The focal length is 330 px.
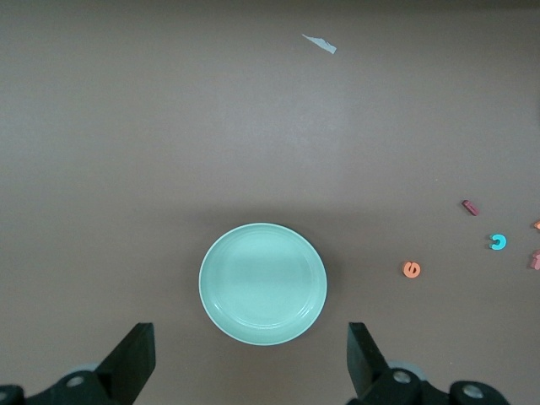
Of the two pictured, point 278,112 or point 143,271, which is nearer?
point 278,112

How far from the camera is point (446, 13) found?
1.528ft

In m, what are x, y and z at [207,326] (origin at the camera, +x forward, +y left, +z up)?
(0.541, 0.109, -0.200)

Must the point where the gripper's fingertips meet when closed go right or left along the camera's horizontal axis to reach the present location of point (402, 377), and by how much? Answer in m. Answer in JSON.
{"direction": "right", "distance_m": 0.051}

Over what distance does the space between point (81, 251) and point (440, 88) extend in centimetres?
61.5

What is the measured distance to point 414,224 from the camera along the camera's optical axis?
0.51 m

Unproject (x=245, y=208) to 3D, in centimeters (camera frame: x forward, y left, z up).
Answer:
(51.3, 4.2, -0.4)

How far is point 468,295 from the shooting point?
0.52 metres

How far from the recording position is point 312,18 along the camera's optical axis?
47.4cm

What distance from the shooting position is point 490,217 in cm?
50.1

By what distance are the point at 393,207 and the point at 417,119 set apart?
136mm

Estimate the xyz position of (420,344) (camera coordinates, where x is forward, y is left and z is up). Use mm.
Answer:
(530, -242, -226)

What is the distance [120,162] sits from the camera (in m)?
0.51

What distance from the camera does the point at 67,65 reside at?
1.625 feet

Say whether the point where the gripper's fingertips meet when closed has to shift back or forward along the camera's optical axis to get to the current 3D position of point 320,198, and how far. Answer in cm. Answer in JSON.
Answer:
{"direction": "forward", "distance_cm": 34.3}

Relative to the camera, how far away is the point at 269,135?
0.50m

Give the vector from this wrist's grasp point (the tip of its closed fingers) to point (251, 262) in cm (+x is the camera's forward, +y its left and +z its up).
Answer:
(35.5, 2.3, -2.8)

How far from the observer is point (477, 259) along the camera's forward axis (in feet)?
1.67

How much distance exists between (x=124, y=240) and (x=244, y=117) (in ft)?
0.91

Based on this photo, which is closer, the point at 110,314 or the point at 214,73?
the point at 214,73

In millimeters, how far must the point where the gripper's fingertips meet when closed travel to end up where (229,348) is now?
424

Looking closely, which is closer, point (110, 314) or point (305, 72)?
point (305, 72)

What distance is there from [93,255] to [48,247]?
0.249 ft

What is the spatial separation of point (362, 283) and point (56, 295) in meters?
0.51

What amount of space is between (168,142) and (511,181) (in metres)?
0.53
